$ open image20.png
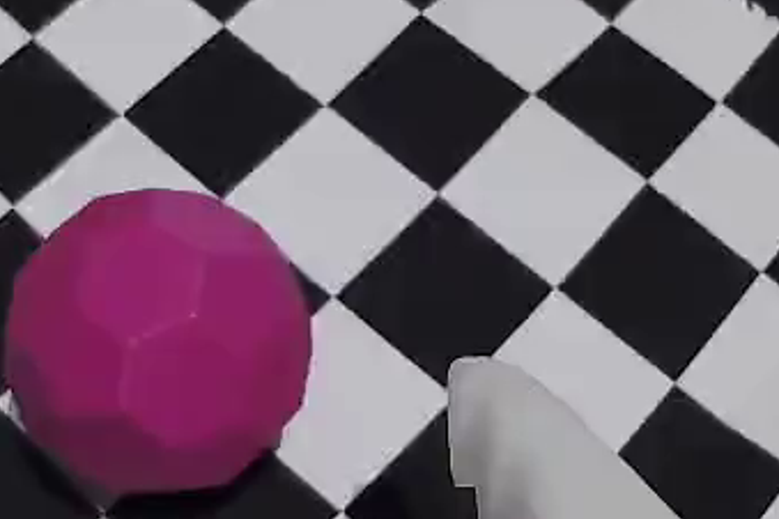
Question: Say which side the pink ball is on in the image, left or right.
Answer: left

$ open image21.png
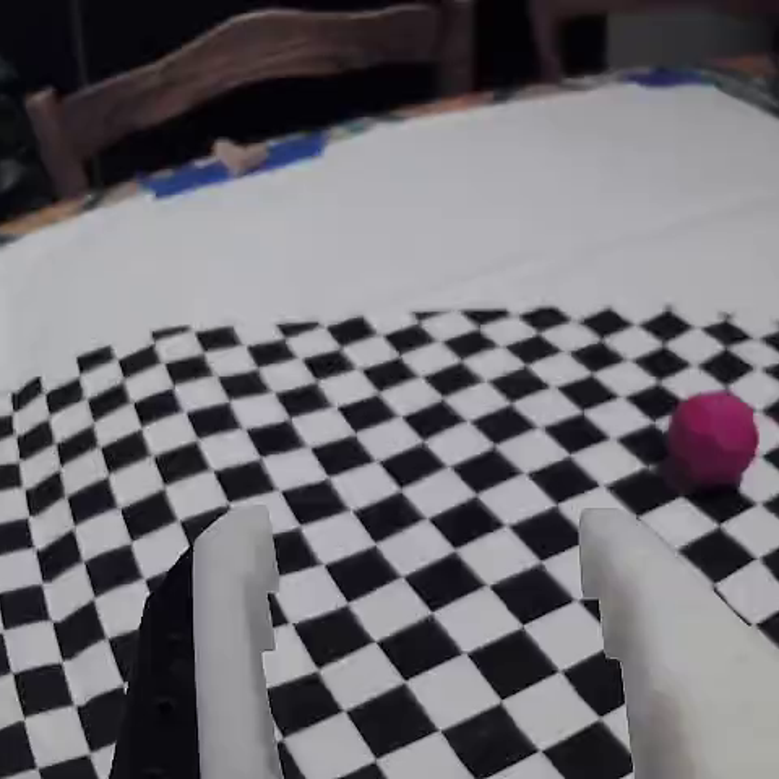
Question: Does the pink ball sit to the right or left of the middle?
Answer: right

